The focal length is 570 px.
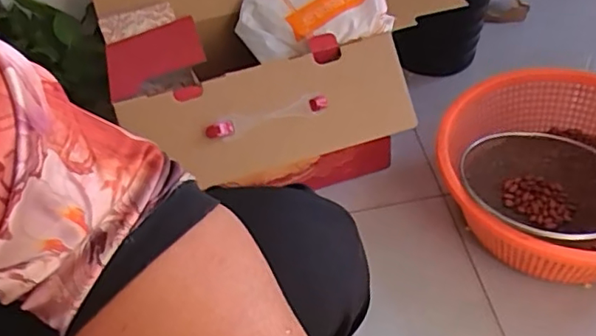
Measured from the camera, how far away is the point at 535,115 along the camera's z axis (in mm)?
942

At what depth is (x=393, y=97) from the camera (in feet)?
2.545

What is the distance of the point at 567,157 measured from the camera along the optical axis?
87.9 centimetres

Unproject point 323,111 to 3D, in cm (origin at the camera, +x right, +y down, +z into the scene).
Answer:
(3.5, -7.5, 76.3)

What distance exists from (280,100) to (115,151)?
48.0 centimetres

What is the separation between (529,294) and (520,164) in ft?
0.715

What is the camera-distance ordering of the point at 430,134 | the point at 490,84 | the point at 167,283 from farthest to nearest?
the point at 430,134 → the point at 490,84 → the point at 167,283

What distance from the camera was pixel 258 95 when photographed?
29.90 inches

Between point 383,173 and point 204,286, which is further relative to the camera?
point 383,173

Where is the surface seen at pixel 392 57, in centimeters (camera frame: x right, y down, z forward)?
(13.1, -15.3, 78.3)

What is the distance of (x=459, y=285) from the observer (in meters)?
0.826

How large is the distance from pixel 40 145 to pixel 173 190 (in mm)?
74

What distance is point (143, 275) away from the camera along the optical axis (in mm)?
279

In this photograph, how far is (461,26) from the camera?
1023 mm

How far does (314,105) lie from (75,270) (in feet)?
1.673

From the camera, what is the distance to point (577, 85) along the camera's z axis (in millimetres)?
880

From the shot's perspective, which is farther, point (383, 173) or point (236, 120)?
point (383, 173)

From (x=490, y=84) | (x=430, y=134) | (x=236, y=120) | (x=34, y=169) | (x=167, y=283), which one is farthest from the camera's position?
(x=430, y=134)

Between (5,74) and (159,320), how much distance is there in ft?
0.419

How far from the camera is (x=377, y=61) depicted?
77.8 centimetres

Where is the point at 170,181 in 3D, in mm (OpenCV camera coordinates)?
(-68, 7, 306)

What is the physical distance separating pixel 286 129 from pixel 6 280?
0.500 m

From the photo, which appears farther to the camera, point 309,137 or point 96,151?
point 309,137
